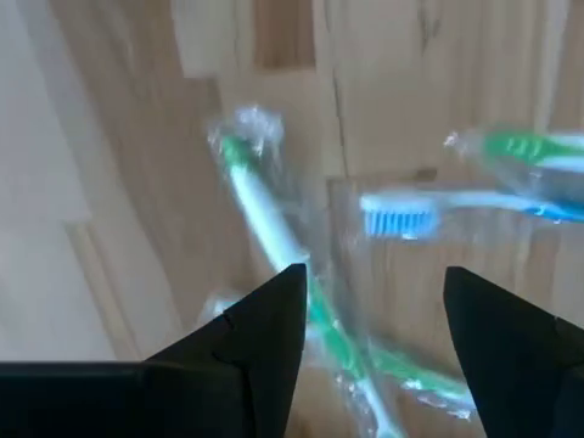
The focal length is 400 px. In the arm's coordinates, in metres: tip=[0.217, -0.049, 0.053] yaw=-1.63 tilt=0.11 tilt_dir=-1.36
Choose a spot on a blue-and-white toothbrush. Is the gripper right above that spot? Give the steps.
Blue-and-white toothbrush: pixel (403, 212)
Where the gripper would land: (354, 229)
Gap right in the picture ~ 0.020 m
Gap up in the picture ~ 0.006 m
Picture right, in the arm's axes = (cos(yaw), sin(yaw)) = (cos(-1.63), sin(-1.63)) = (-0.059, -0.998)
Picture up, in the arm's axes = (-sin(yaw), cos(yaw)) = (0.998, -0.059)
Move = gap right * picture right + gap up * picture up = 0.020 * (-0.059, -0.998) + 0.006 * (0.998, -0.059) = (0.005, -0.020) m
Target = tip + move = (0.217, -0.049) + (0.005, -0.020) = (0.222, -0.069) m
Distance to move = sqrt(0.005**2 + (-0.020)**2) = 0.021 m
Lined up (within 0.02 m)? 0.021 >= 0.02, so no
